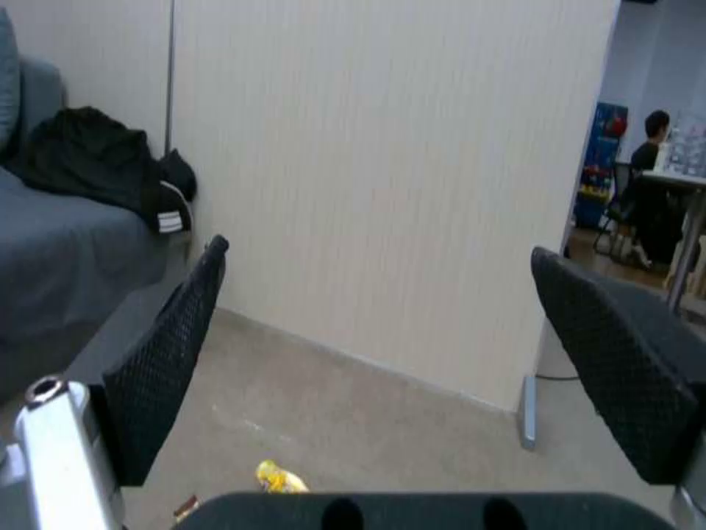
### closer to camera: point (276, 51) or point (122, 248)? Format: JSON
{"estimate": "point (122, 248)"}

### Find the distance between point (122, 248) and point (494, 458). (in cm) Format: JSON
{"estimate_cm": 107.7}

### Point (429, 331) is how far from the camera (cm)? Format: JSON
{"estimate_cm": 116.2}

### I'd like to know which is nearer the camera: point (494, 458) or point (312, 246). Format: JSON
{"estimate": "point (494, 458)"}

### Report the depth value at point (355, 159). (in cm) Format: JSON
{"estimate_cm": 113.1}

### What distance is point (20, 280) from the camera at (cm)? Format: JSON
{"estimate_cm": 72.3}

